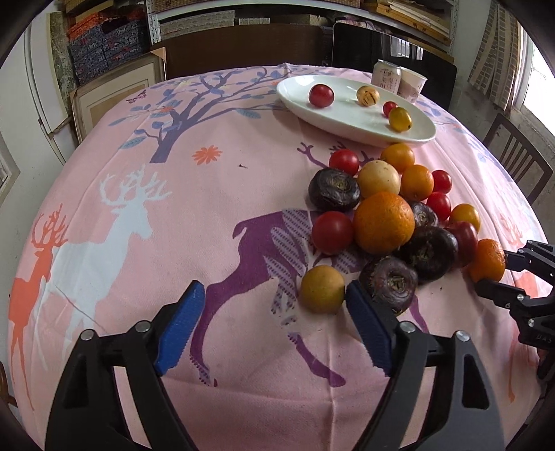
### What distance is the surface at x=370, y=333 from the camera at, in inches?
3.0 in

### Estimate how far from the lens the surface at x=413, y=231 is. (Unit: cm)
13.3 cm

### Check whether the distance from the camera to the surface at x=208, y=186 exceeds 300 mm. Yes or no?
no

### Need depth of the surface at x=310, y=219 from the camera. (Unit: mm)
167 mm

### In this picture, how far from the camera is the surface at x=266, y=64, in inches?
33.7 in

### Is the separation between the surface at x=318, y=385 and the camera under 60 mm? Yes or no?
no

